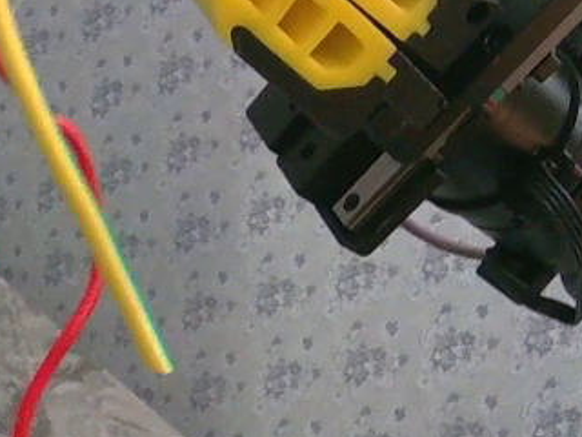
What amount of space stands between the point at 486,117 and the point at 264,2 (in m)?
0.072

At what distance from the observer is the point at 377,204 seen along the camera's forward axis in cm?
21.2

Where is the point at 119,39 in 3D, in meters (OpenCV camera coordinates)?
(-0.193, -0.199, 0.808)

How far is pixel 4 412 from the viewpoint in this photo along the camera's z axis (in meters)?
0.550

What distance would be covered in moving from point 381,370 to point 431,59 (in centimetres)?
56.4

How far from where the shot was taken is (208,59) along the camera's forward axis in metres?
0.778

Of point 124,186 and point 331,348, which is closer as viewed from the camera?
point 331,348

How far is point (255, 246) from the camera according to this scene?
0.753m

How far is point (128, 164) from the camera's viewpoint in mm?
797

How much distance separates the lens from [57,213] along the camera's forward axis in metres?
0.820

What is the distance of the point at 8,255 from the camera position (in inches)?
32.92

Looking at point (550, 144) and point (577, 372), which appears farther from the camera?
point (577, 372)

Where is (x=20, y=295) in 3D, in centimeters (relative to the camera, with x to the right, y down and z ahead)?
(-29.6, 8.4, 75.4)

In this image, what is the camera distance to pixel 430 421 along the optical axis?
697 mm

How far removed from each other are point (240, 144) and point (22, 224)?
288 millimetres

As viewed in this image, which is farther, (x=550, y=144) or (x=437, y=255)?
(x=437, y=255)

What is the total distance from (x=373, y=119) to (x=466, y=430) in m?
0.570
